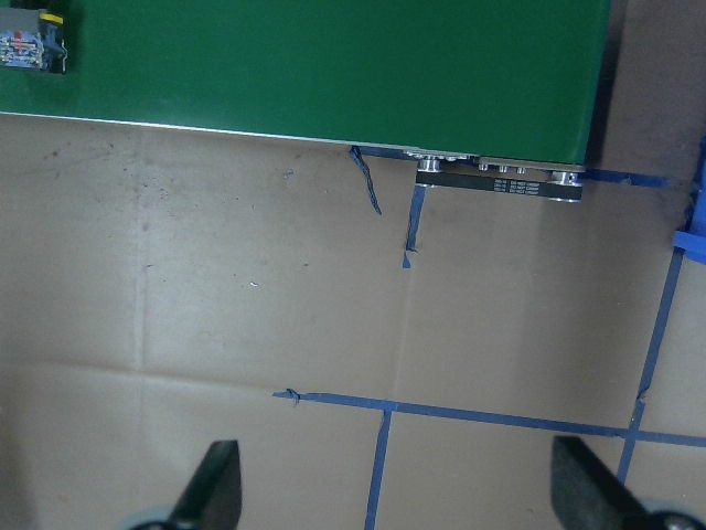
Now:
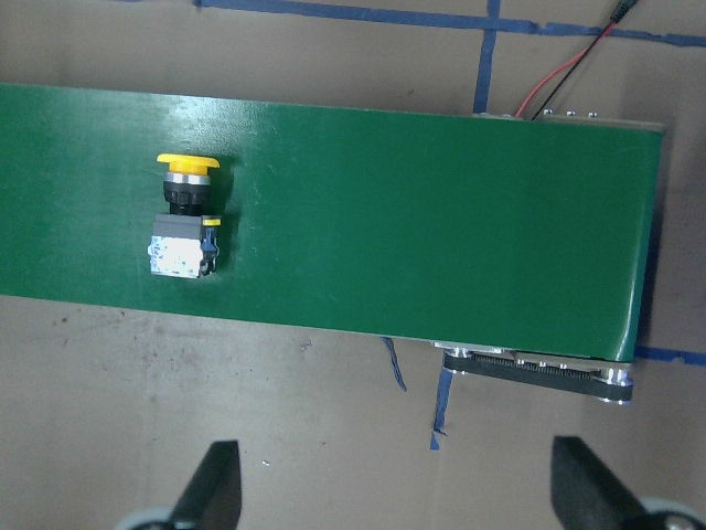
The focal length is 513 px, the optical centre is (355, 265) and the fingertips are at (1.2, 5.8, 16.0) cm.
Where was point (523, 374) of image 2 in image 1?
[487, 182]
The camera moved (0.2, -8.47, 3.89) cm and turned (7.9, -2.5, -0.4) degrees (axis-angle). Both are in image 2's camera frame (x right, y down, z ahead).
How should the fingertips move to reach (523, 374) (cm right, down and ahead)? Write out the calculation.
In image 1: (487, 182)
Lens distortion: small
With the camera's turn undone = (487, 182) rotated by (-7.9, 2.5, 0.4) degrees = (510, 254)
Shift in y = 254 − 374 = -120 px
Pixels from centre = 254 − 265 = -11 px
Depth = (focal length × move down − pixels from centre × move ahead) ÷ shift = (513 × (-8.47) − (-11) × 3.89) ÷ (-120) = (-4345.11 − (-42.79)) ÷ (-120) = -4302.32 ÷ (-120) = 35.9 cm
Right of the camera = (x − centre x) × depth ÷ focal length = (523 − 355) × 35.9 ÷ 513 = 11.8 cm
Down from the camera = (y − centre y) × depth ÷ focal length = (374 − 265) × 35.9 ÷ 513 = 7.6 cm
From the fingertips = (right, down, depth) − fingertips = (11.8, 7.6, 35.9) − (1.2, 5.8, 16.0) = (10.6, 1.8, 19.9) cm
If I closed now, would that point be between the fingertips? no
